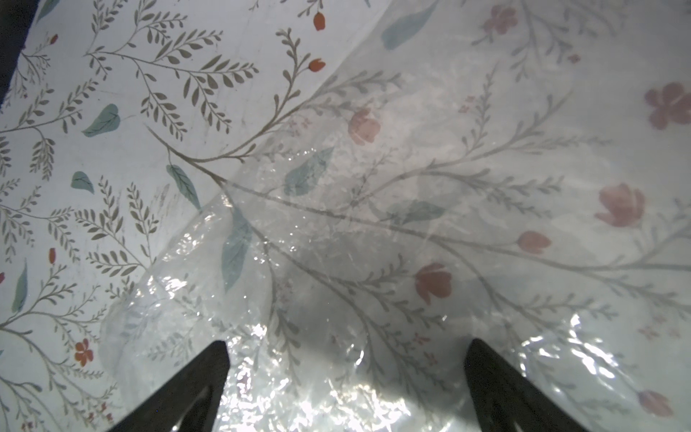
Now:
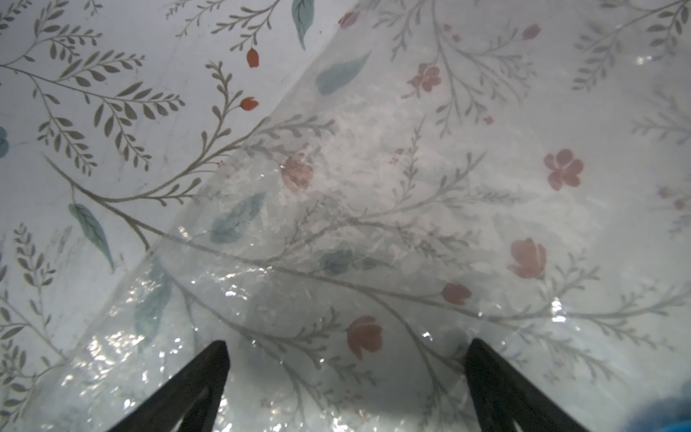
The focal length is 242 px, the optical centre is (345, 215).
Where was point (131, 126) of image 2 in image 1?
[213, 94]
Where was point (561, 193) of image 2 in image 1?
[666, 133]
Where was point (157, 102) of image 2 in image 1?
[235, 72]
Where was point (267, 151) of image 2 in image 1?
[335, 109]
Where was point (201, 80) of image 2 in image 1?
[272, 47]
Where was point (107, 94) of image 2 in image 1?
[193, 69]
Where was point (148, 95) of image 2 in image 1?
[227, 66]
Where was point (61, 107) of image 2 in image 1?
[157, 83]
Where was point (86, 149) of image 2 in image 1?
[178, 117]
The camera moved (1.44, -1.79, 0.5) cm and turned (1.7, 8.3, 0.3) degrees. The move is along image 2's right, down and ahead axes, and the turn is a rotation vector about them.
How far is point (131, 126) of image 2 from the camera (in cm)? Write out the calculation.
Same point in image 1: (213, 94)
Lens distortion: small, but non-square pixels can throw off triangulation
Depth by eye ≈ 12.5 cm
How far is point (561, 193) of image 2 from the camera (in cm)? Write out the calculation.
Same point in image 1: (666, 133)
Lens distortion: small
With the camera's turn undone = (666, 133) rotated by (-1.7, -8.3, -0.3) degrees = (582, 151)
Shift in y = 151 − 193 = -42 px
Pixels from centre = 151 − 215 = -64 px
Depth = (focal length × move down − pixels from centre × move ahead) / shift = (242 × (-1.79) − (-64) × 0.5) / (-42) = (-433.18 − (-32)) / (-42) = -401.18 / (-42) = 9.6 cm
